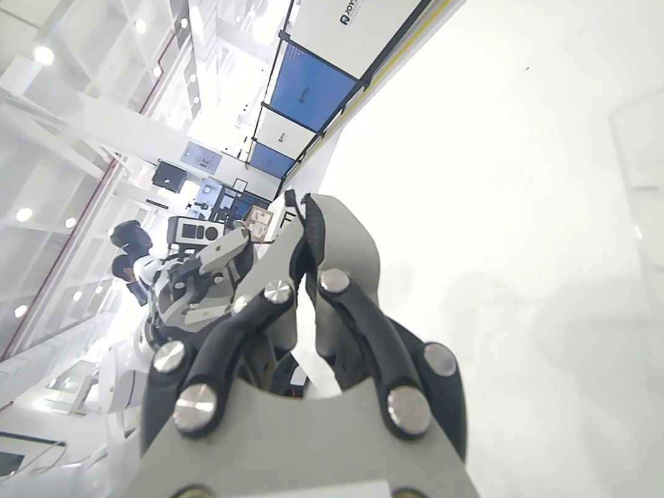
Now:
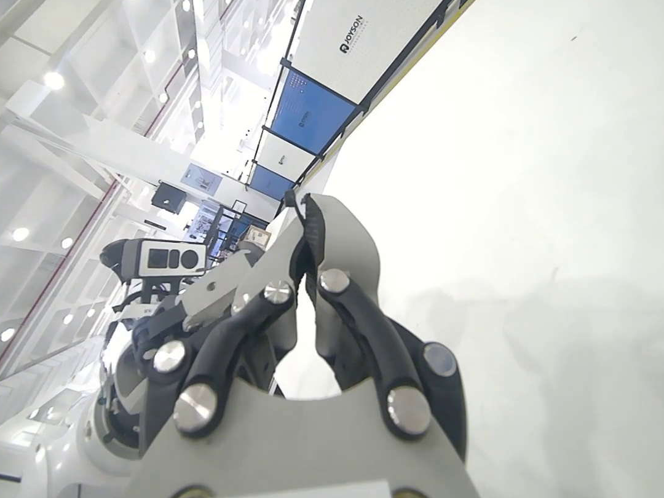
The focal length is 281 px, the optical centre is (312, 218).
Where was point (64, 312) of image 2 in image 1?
[73, 289]
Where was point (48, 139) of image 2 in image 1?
[43, 117]
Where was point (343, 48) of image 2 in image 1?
[343, 19]
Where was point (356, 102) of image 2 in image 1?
[357, 77]
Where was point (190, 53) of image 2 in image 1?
[183, 22]
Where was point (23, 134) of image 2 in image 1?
[17, 112]
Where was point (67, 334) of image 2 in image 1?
[77, 310]
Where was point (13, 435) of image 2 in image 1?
[35, 402]
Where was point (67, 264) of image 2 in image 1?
[72, 243]
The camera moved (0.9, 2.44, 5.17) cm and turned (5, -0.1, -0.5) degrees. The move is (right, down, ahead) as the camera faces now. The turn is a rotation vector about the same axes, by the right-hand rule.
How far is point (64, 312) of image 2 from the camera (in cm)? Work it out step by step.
In image 1: (73, 289)
Lens distortion: too large to triangulate
Depth ≈ 513.3 cm
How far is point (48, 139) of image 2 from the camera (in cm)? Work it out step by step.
In image 1: (43, 117)
Lens distortion: too large to triangulate
Depth ≈ 387.8 cm
